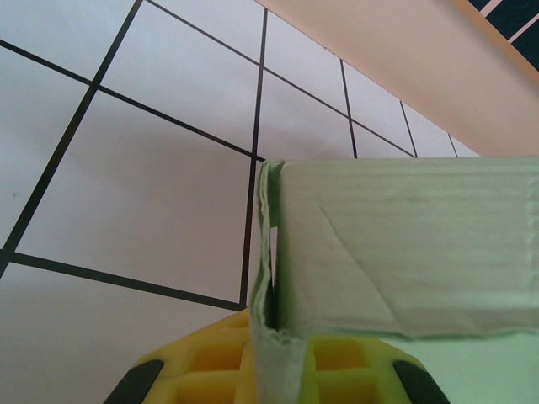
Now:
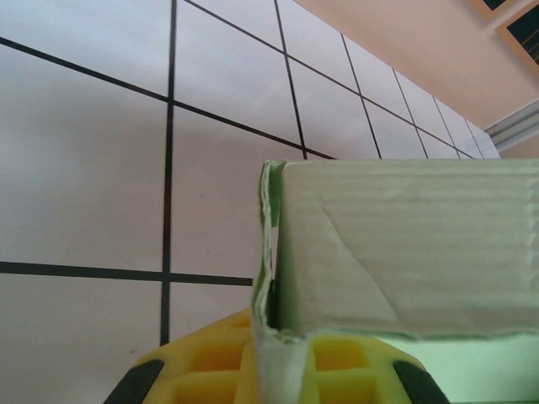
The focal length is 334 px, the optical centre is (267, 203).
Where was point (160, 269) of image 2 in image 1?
[238, 301]
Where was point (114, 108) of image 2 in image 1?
[211, 160]
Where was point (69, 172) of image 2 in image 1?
[175, 211]
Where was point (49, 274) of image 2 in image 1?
[156, 293]
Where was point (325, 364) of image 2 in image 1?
on the gripper
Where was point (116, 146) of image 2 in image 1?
[211, 192]
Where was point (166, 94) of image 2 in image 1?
[250, 150]
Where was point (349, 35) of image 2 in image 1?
[407, 102]
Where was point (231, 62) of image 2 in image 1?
[303, 125]
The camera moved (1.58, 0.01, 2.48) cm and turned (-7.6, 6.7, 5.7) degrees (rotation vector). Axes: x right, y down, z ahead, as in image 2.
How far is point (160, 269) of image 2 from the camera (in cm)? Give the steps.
Same point in image 1: (238, 301)
Lens distortion: small
With the camera's turn undone = (238, 301) rotated by (7.6, -6.7, -5.7) degrees = (207, 260)
Parallax in x = 207 − 160 = 47 px
Pixels from centre = 207 − 267 = -60 px
Depth = (focal length × move right − pixels from centre × move ahead) ÷ parallax = (334 × 1.58 − (-60) × 2.48) ÷ 47 = (527.72 − (-148.8)) ÷ 47 = 676.52 ÷ 47 = 14.4 cm
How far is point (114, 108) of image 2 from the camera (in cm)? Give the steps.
Same point in image 1: (211, 160)
Lens distortion: small
With the camera's turn undone = (211, 160) rotated by (7.6, -6.7, -5.7) degrees = (161, 120)
Parallax in x = 161 − 114 = 47 px
Pixels from centre = 161 − 267 = -106 px
Depth = (focal length × move right − pixels from centre × move ahead) ÷ parallax = (334 × 1.58 − (-106) × 2.48) ÷ 47 = (527.72 − (-262.88)) ÷ 47 = 790.6 ÷ 47 = 16.8 cm
